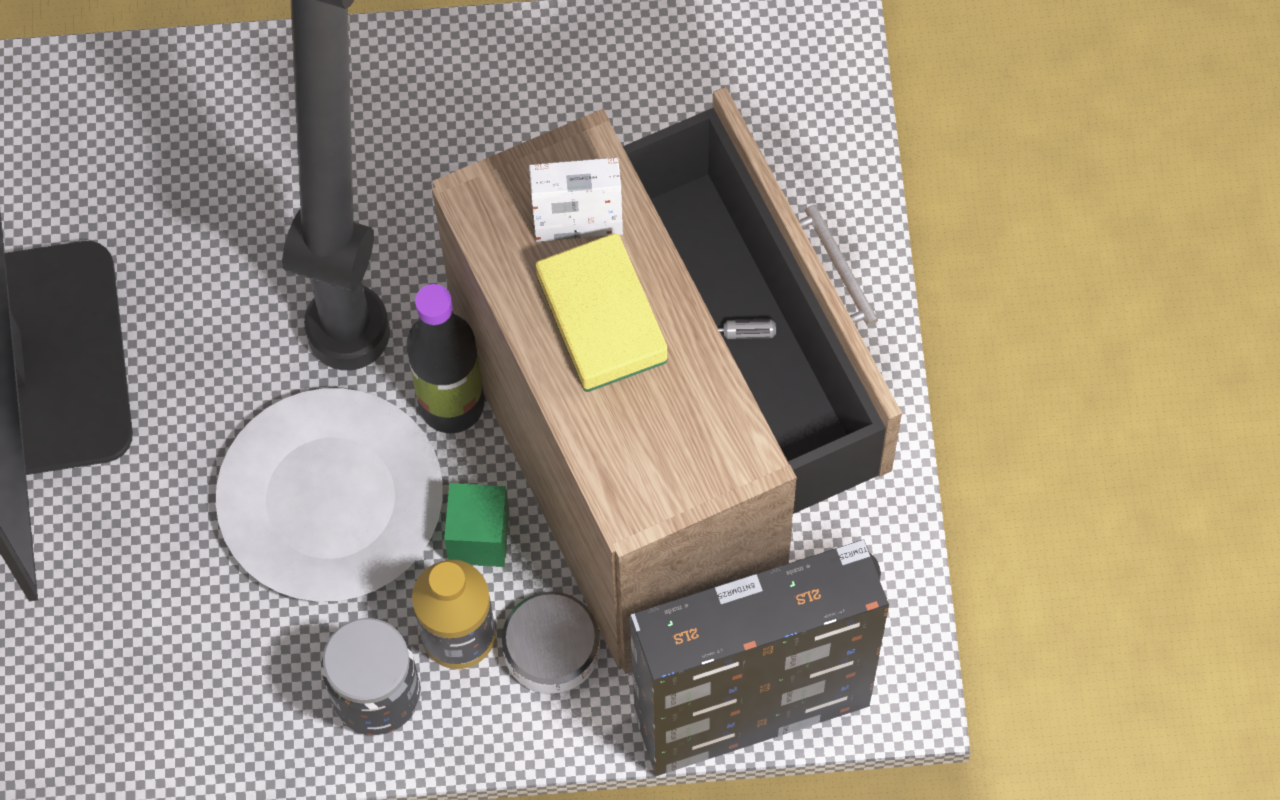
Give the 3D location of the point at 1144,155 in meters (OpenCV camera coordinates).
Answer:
(0.580, -0.281, 3.681)

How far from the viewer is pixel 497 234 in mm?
2621

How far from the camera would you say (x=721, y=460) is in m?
2.545

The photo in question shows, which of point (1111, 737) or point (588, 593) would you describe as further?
point (1111, 737)

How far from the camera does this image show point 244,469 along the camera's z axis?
2.870m

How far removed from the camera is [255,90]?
3025mm

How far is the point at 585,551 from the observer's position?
267.7 centimetres

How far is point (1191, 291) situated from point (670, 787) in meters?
0.824

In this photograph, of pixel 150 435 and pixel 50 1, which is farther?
pixel 50 1

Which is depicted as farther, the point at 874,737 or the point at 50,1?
the point at 50,1

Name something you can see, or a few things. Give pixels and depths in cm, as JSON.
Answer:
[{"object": "box", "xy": [576, 199], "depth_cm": 255.1}, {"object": "block", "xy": [477, 524], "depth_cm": 279.1}]

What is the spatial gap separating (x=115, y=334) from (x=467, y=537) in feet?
1.307

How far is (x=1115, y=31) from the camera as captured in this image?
12.274 feet

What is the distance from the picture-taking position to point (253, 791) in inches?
109.10

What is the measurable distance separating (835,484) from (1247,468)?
1006mm

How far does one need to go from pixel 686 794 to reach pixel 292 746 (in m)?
0.723

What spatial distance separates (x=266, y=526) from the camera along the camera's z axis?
2.856 meters

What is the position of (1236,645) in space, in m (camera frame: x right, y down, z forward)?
(0.645, 0.265, 3.460)
